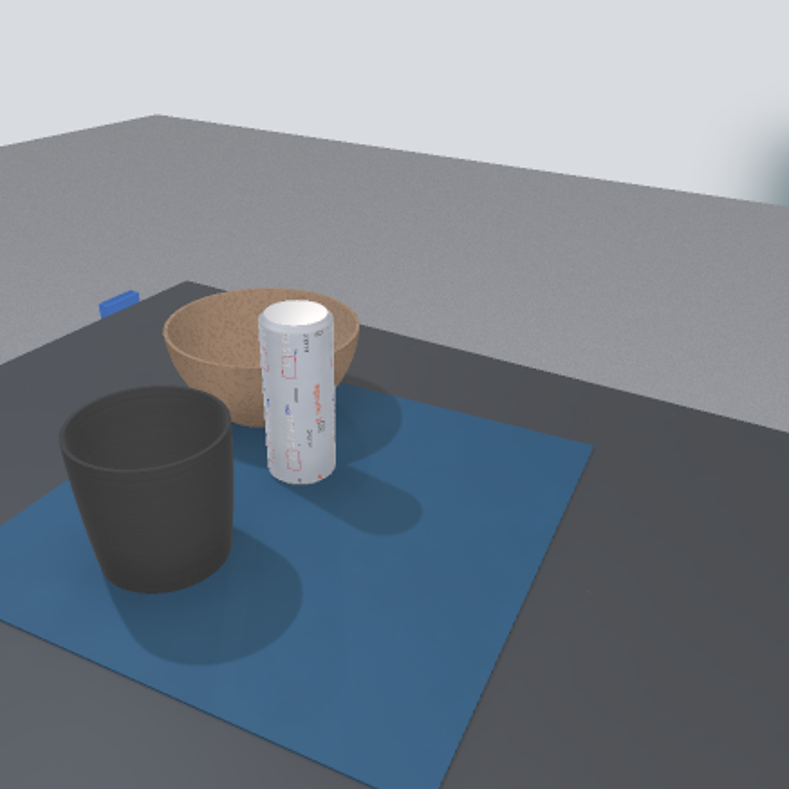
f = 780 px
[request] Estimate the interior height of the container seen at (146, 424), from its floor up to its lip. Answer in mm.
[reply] 94 mm
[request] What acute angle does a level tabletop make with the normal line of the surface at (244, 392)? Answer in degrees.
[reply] 19 degrees
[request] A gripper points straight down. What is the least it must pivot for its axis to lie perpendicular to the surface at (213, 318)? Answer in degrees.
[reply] 75 degrees
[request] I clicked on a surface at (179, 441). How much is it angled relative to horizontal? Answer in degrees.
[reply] 86 degrees
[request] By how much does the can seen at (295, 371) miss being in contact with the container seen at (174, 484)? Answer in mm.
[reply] 52 mm
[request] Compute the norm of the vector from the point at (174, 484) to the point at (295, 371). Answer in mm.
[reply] 131 mm
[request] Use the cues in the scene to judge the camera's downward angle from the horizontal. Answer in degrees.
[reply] 29 degrees
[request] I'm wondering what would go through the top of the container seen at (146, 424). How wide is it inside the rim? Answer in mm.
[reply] 97 mm
